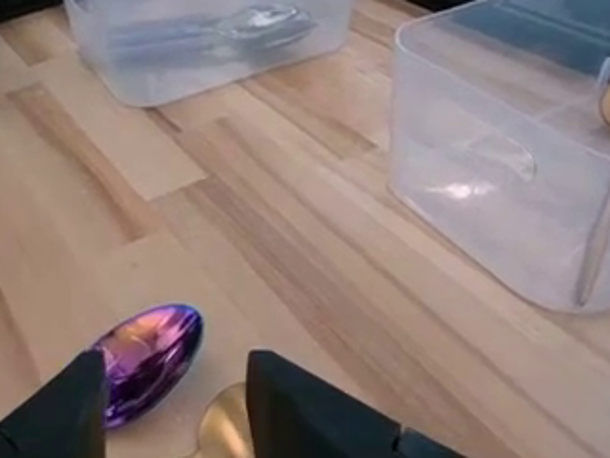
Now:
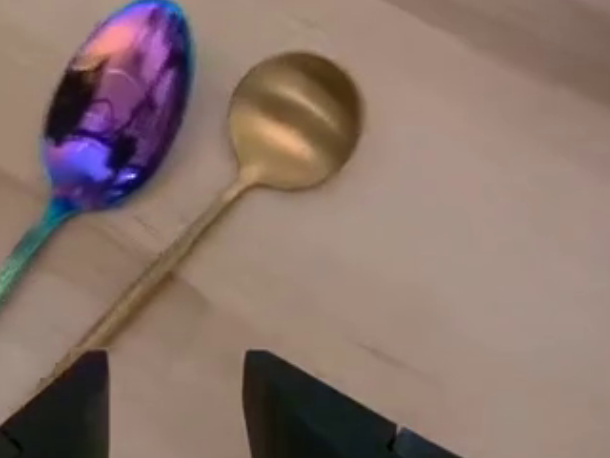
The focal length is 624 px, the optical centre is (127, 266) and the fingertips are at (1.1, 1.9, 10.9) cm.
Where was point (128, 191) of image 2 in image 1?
[123, 422]
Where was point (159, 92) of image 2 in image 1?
[159, 361]
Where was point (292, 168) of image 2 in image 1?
out of view
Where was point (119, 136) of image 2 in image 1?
[124, 381]
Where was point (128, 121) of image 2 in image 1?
[133, 372]
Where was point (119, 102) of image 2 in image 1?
[130, 357]
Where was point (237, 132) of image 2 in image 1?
[206, 424]
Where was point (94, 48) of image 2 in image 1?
[134, 321]
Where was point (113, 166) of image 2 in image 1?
[114, 398]
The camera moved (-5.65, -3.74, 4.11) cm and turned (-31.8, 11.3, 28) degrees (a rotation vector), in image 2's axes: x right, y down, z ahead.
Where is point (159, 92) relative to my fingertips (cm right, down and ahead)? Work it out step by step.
Same point in image 1: (159, 361)
Lens distortion: small
With the camera's turn undone = (159, 361) rotated by (31.8, -11.3, -28) degrees = (-11, 16)
Parallax in x = -11 - 159 = -170 px
Pixels from centre = -11 - 127 = -138 px
Depth = (focal length * move right - pixels from centre * move ahead) / parallax = (624 * (-5.65) - (-138) * 4.11) / (-170) = (-3525.6 - (-567.18)) / (-170) = -2958.42 / (-170) = 17.4 cm
Right of the camera = (x - centre x) * depth / focal length = (159 - 127) * 17.4 / 624 = 0.9 cm
Down from the camera = (y - centre y) * depth / focal length = (92 - 266) * 17.4 / 624 = -4.9 cm
From the fingertips = (right, down, depth) - fingertips = (0.9, -4.9, 17.4) - (1.1, 1.9, 10.9) = (-0.2, -6.8, 6.5) cm
If I closed now, would that point be between the fingertips? no
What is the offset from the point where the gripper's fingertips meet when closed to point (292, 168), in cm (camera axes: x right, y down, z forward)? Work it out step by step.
Same point in image 1: out of view, so can't triangulate
Depth: about 18.1 cm
Right of the camera = (x - centre x) * depth / focal length = (292 - 127) * 18.1 / 624 = 4.8 cm
Down from the camera = (y - centre y) * depth / focal length = (168 - 266) * 18.1 / 624 = -2.8 cm
From the fingertips = (right, down, depth) - fingertips = (4.8, -2.8, 18.1) - (1.1, 1.9, 10.9) = (3.7, -4.7, 7.2) cm
If I closed now, would that point be between the fingertips? no
